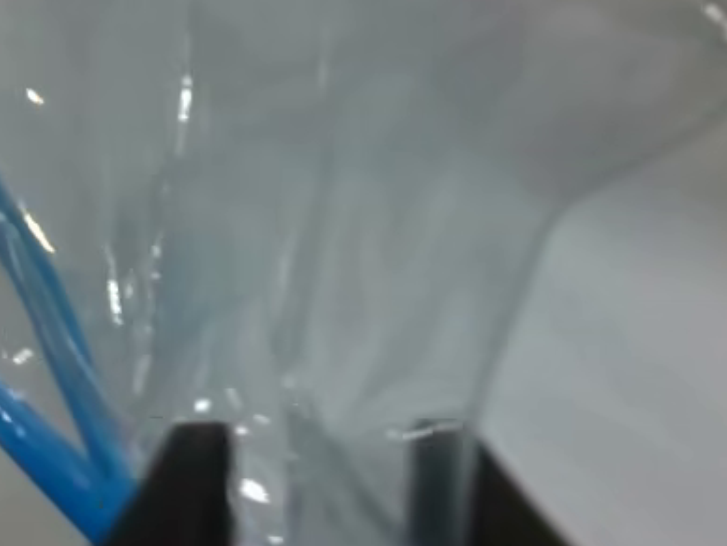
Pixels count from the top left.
- The point at (510, 62) — depth? Use millimetres. Reply in plain English.
- Looks like 183mm.
- What is the depth value of the point at (624, 121)? Use millimetres. Reply in plain English.
- 167mm.
- Give me the depth of the point at (512, 242). Use millimetres. Reply in plain English.
- 185mm.
- What's the z-distance of the point at (722, 14) from the camera? Use millimetres. Reply in plain English.
- Depth: 154mm.
- Relative to the point at (690, 29), how far back does the point at (473, 121) sit? Use millimetres. Reply in plain English.
- The gap is 33mm.
- Depth estimate for the point at (576, 122), please. Use millimetres. Reply in plain English.
- 174mm from the camera.
- Find the real distance, not the image one, between the point at (722, 14) and the point at (576, 122). Use millimetres. Reply in plain English.
- Somewhere around 28mm.
